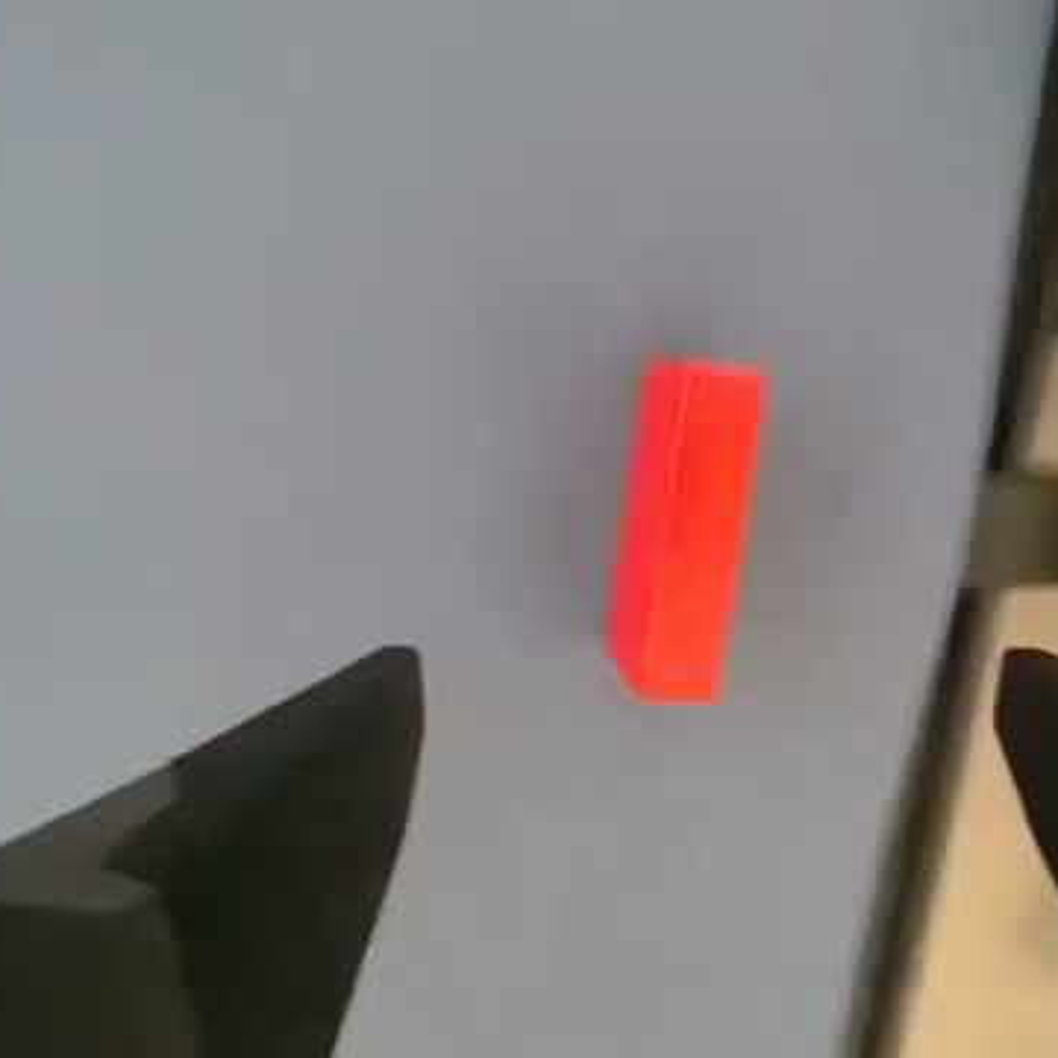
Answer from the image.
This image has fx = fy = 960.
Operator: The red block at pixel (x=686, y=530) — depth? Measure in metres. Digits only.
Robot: 0.176
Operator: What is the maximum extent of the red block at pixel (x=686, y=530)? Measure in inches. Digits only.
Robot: 2.6
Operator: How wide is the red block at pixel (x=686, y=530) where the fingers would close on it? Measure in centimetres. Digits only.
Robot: 2.5
